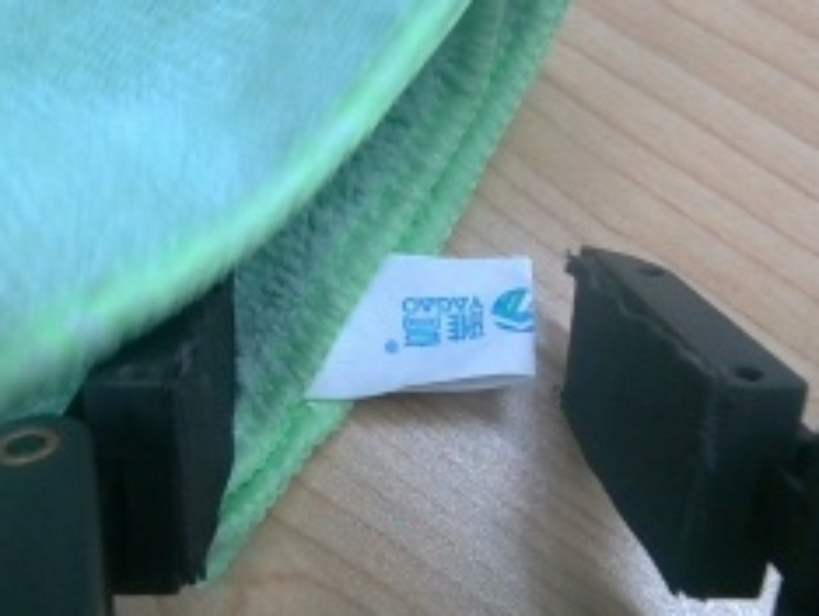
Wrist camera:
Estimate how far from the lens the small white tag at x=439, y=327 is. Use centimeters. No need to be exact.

That's 10 centimeters.

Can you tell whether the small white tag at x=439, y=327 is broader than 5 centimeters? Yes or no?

no

